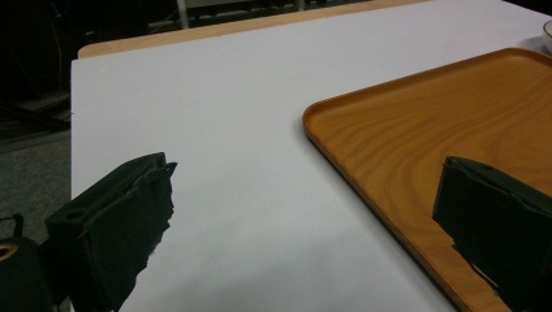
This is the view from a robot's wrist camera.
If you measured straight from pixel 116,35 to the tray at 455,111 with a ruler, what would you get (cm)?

The straight-line distance between pixel 116,35 and the tray at 455,111 is 179.8 centimeters.

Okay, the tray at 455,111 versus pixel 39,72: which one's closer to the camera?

In the comparison between the tray at 455,111 and pixel 39,72, the closer to the camera is the tray at 455,111.

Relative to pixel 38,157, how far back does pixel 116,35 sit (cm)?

The camera's distance to pixel 116,35 is greater than its distance to pixel 38,157 by 40.2 centimeters.

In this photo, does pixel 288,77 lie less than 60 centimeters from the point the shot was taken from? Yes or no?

Yes

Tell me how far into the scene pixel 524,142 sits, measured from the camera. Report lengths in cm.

Pixel 524,142 lies at roughly 26.6 centimeters from the camera.

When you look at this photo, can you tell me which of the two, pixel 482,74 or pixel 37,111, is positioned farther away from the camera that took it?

Depth comparison of pixel 482,74 and pixel 37,111: the farther is pixel 37,111.

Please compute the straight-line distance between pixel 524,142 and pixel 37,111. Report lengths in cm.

The straight-line distance between pixel 524,142 and pixel 37,111 is 175.4 centimeters.

